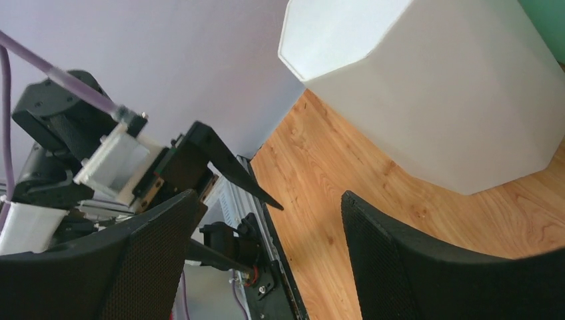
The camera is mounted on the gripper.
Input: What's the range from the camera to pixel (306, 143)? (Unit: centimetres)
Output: 65.3
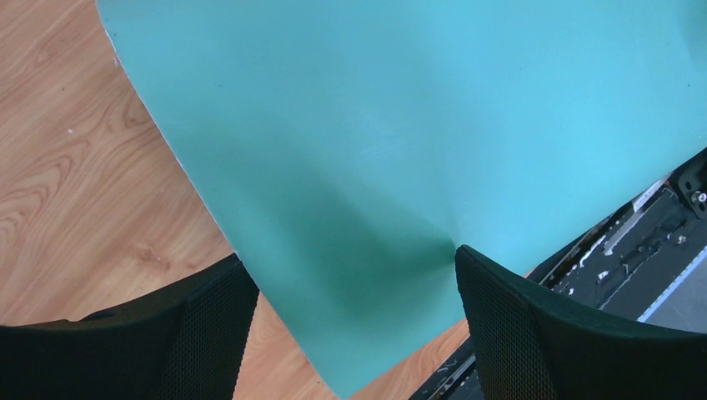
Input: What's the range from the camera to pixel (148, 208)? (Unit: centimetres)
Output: 29.6
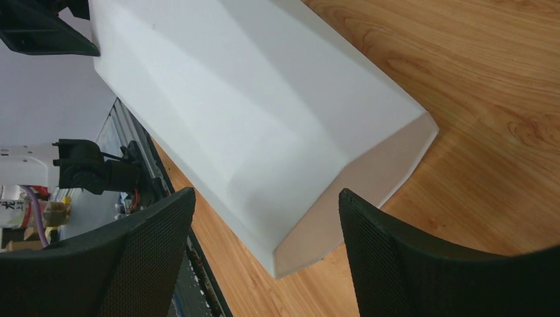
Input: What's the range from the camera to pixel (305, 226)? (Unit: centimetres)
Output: 15.6
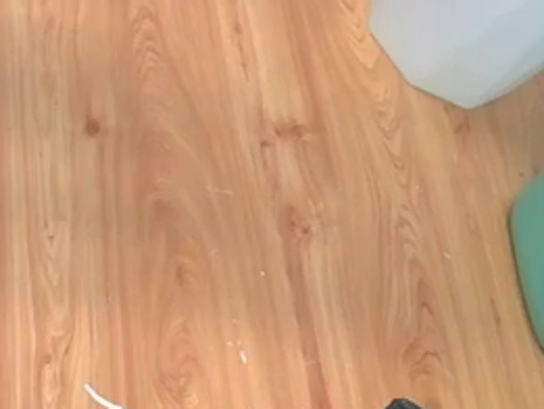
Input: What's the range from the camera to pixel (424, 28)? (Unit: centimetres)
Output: 79.9
